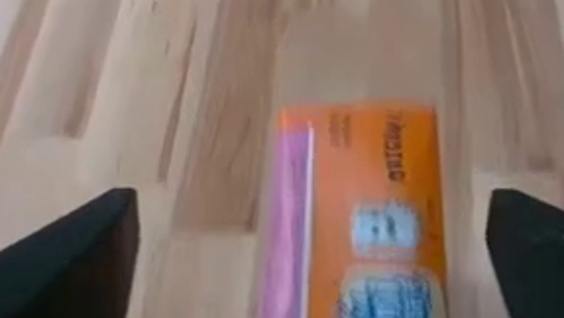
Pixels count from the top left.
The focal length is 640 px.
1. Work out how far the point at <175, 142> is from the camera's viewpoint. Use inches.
12 inches.
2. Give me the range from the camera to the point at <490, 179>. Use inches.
11 inches.
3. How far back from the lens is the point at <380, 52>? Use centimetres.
30 centimetres.
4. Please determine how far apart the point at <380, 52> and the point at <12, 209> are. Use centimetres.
19 centimetres.
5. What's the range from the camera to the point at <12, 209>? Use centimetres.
29 centimetres.
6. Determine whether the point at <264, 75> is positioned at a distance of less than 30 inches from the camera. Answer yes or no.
Yes.
